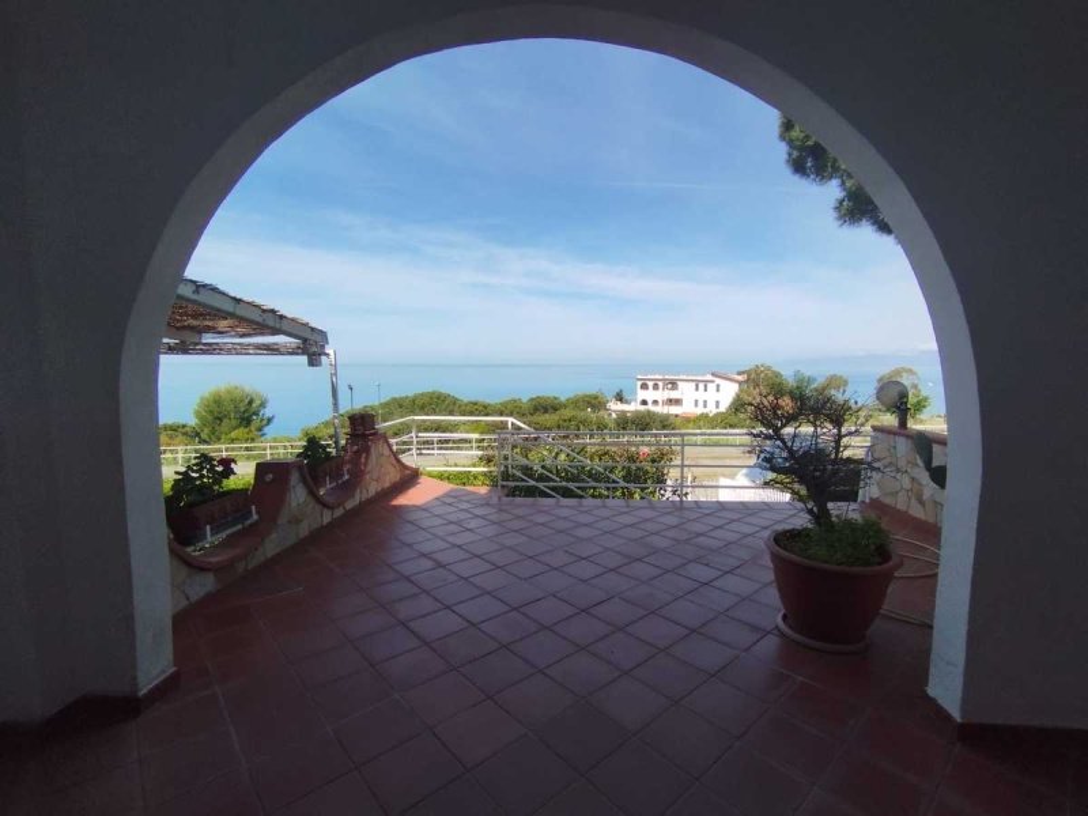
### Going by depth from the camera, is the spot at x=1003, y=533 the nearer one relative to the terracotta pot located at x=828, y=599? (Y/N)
Y

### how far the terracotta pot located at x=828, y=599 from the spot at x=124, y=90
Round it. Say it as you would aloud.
Four hundred twenty-one centimetres

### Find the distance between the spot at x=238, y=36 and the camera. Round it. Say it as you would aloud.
Two hundred thirty-six centimetres

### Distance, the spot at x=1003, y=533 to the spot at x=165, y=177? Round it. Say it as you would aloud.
Four hundred thirteen centimetres

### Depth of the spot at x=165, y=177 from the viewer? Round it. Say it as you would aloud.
Two hundred thirty-nine centimetres

